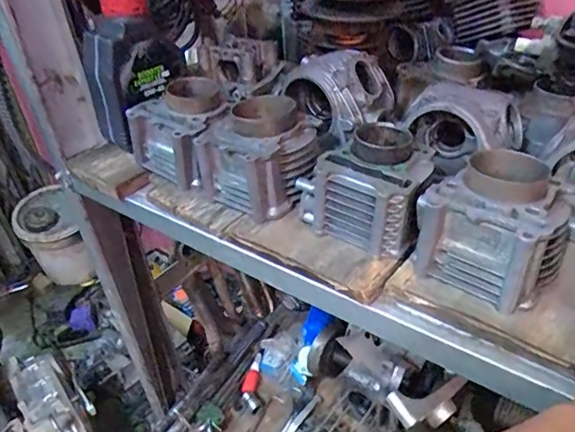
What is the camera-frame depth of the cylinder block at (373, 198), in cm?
47.7
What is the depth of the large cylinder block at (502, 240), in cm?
42.1
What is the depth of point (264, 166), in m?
0.495
